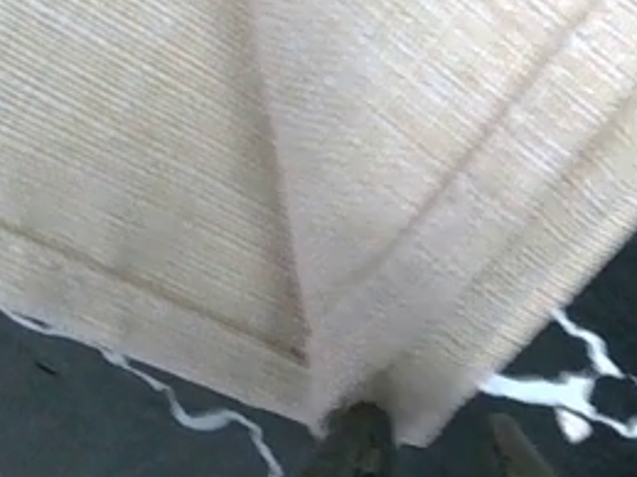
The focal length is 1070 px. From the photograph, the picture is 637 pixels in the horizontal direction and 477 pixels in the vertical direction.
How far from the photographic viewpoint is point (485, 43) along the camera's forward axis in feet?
0.400

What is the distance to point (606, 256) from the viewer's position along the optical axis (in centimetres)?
15.3

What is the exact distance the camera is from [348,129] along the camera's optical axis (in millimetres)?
127

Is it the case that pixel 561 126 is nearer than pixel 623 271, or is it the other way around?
pixel 561 126

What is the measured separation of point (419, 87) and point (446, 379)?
44 mm

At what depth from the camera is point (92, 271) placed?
5.41 inches

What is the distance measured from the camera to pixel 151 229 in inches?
5.38

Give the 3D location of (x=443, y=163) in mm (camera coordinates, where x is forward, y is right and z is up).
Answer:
(129, 15, 9)

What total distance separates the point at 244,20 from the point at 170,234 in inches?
1.14

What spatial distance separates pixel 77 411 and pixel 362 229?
0.167 ft

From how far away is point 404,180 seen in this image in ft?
0.425

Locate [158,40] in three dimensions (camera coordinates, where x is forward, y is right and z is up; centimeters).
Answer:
(12.7, -1.8, 2.3)

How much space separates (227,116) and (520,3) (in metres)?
0.037

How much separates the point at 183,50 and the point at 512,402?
75 mm

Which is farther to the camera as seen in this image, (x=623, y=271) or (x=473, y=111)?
(x=623, y=271)

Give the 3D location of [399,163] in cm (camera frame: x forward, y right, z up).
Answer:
(12.9, 1.0, 0.9)

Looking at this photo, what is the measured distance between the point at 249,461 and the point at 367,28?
73mm

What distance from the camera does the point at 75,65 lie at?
0.418ft

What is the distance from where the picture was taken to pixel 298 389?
148 mm

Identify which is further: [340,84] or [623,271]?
[623,271]

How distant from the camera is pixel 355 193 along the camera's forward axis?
13.1 centimetres
